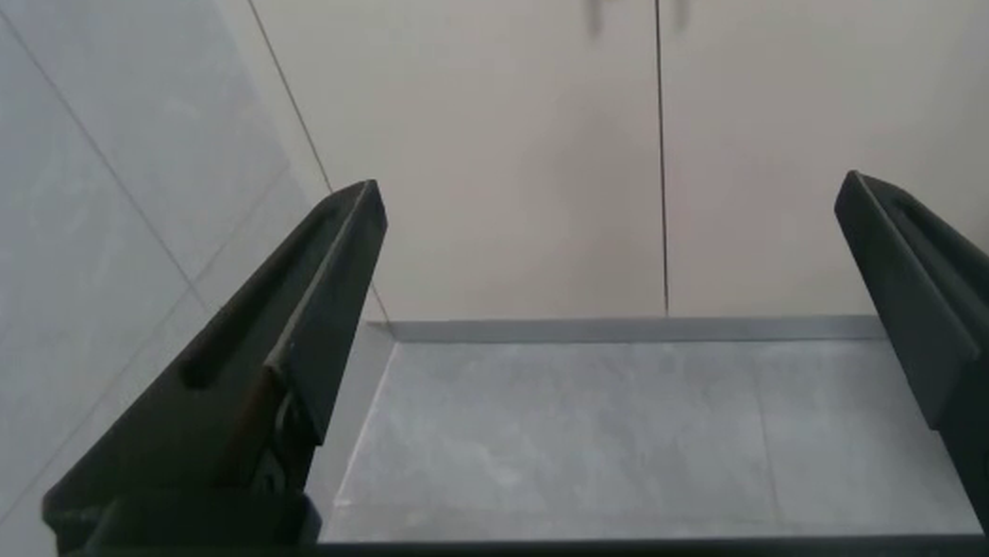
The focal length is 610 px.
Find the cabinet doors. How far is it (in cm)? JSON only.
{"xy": [533, 104], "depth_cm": 66.8}
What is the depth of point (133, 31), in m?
0.512
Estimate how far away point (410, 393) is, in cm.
92.6
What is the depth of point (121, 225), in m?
0.499
